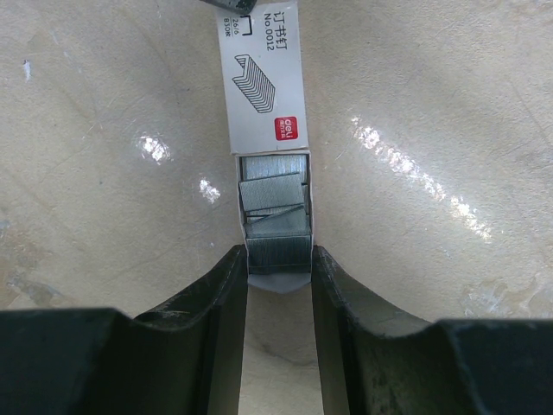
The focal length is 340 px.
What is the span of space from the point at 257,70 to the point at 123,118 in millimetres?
66

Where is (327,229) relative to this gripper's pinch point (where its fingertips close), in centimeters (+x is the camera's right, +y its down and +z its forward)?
(2.1, -1.1, 0.1)

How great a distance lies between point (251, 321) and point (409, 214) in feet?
0.286

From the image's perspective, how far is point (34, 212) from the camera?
0.524 feet

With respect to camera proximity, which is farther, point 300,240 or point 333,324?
point 300,240

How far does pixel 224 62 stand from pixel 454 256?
125mm

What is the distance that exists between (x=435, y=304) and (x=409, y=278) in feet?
0.056

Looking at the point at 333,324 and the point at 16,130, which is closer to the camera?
the point at 333,324

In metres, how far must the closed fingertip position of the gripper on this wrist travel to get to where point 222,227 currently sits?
0.029

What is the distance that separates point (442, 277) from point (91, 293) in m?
0.165

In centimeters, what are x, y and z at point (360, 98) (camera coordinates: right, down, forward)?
(3.2, -4.7, 14.1)

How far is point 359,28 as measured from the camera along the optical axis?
0.137 m

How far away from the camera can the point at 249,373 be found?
164 mm

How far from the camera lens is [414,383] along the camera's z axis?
0.126 feet

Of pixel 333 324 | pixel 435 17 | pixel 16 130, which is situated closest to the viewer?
pixel 333 324

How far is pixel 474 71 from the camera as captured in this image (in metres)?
0.136

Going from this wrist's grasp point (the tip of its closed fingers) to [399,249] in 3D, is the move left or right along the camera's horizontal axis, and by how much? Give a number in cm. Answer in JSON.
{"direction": "right", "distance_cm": 5.2}

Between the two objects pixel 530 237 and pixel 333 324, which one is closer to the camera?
pixel 333 324

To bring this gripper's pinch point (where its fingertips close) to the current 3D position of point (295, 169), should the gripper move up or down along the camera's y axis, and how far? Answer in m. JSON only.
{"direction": "up", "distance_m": 0.035}

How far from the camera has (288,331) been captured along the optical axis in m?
0.159

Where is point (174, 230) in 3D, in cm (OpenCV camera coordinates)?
(-5.0, 0.8, 15.6)

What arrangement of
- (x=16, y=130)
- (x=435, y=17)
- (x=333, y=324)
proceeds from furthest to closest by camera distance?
(x=16, y=130), (x=435, y=17), (x=333, y=324)

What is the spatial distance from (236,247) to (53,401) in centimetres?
11.2

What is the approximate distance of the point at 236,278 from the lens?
0.349 ft

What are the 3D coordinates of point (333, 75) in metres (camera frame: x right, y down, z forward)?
(0.021, -0.057, 0.140)

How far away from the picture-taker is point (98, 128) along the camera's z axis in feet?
0.496

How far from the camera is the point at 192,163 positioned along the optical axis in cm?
15.0
